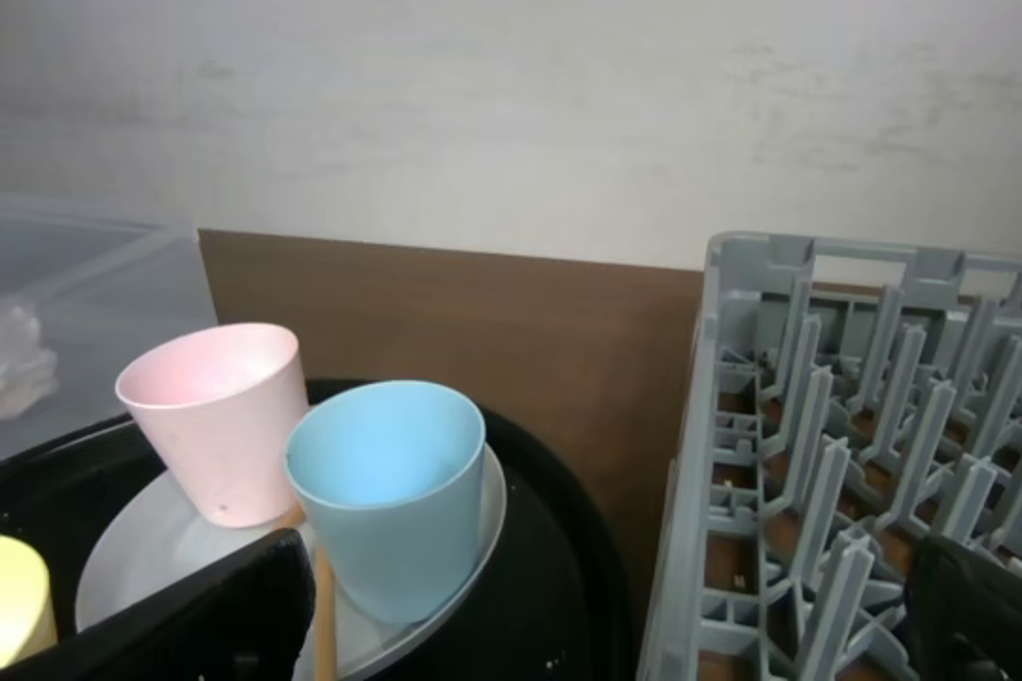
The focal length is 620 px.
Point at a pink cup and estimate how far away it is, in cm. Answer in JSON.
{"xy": [233, 409], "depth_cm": 26.9}
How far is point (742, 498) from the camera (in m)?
0.317
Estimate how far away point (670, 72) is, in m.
0.542
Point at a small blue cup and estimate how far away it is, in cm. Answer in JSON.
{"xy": [385, 447], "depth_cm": 27.8}
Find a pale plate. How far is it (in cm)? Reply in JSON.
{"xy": [161, 541], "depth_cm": 29.8}
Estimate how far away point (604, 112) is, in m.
0.568
